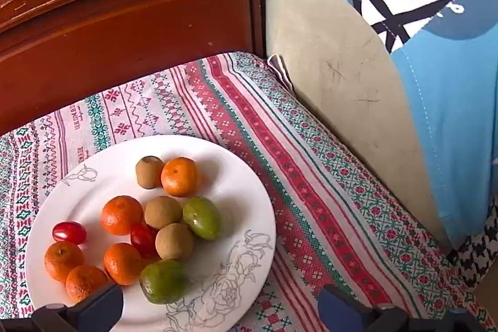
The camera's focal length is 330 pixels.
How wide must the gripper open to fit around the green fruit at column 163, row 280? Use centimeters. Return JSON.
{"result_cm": 3.0}
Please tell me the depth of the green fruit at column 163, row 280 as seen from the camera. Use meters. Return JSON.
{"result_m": 0.205}
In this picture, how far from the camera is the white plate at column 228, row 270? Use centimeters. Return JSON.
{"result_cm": 22.8}
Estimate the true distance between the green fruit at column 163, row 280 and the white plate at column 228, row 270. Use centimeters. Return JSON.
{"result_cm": 4.7}
